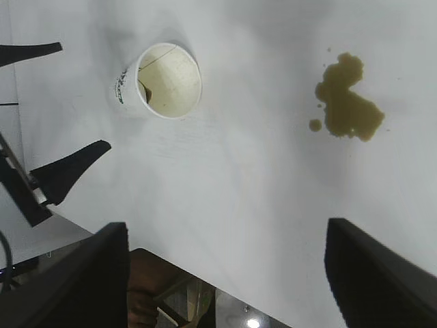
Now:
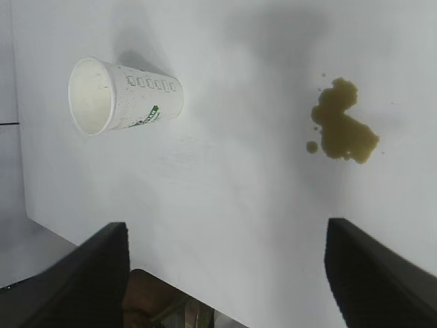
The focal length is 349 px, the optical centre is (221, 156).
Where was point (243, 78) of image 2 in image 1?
[245, 54]
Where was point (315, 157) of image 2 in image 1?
[319, 135]
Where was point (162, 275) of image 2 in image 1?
[164, 254]
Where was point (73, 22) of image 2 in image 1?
out of view
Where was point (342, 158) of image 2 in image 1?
[346, 136]
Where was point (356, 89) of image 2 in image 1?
[361, 65]
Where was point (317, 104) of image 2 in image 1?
[321, 80]
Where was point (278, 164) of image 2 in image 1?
[280, 143]
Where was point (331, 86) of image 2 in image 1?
[336, 61]
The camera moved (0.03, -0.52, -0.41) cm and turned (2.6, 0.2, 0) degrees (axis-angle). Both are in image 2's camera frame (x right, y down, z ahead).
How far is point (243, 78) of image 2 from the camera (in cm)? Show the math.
Same point in image 1: (245, 54)
Lens distortion: small
Corrected for the turn = (245, 54) rotated by (-2.6, -0.2, 0) degrees = (243, 71)
Shift in y = 71 - 78 = -7 px, too small to triangulate
Depth by eye ≈ 36.3 cm
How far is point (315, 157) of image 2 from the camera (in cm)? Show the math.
Same point in image 1: (319, 135)
Lens distortion: small
Corrected for the turn = (319, 135) rotated by (-2.6, -0.2, 0) degrees = (318, 151)
Shift in y = 151 - 157 = -6 px, too small to triangulate
Depth by eye ≈ 32.5 cm
